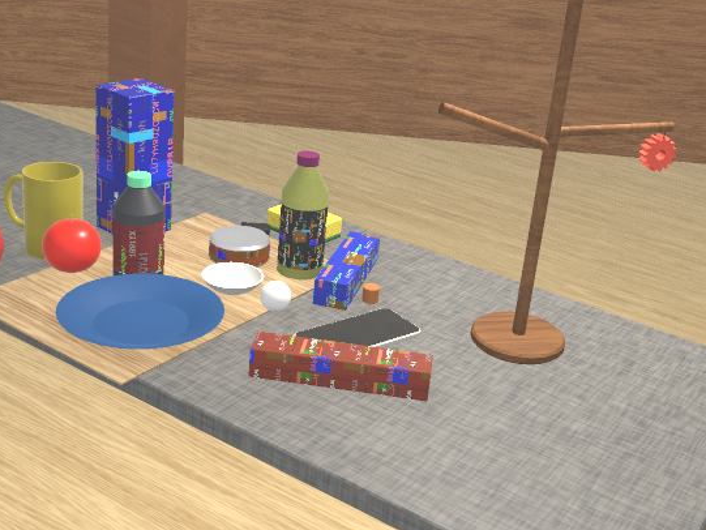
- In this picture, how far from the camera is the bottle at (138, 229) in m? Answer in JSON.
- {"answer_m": 1.31}
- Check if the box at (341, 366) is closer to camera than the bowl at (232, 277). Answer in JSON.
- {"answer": true}
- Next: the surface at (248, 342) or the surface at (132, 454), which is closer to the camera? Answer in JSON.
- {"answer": "surface at (248, 342)"}
